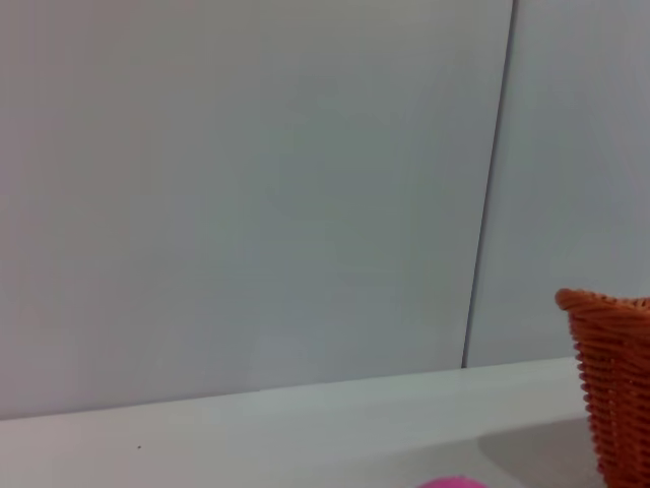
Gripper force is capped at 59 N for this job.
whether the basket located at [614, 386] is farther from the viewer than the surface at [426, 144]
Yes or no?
No.
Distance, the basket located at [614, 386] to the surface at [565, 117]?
33.6 cm.
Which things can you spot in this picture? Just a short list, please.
Woven basket, pink rounded object, white surface, grey panels
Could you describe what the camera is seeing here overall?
The view is mostly plain, pale grey panels with a dark vertical seam toward the right, standing behind a white surface. A reddish-brown woven basket is cut off by the right edge, and the rounded top of something bright pink peeks in at the bottom.
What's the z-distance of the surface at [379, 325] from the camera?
66.9 cm.
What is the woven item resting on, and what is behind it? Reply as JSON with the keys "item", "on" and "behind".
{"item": "woven basket", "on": "white surface", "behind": "pale grey panel"}
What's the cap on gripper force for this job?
59 N
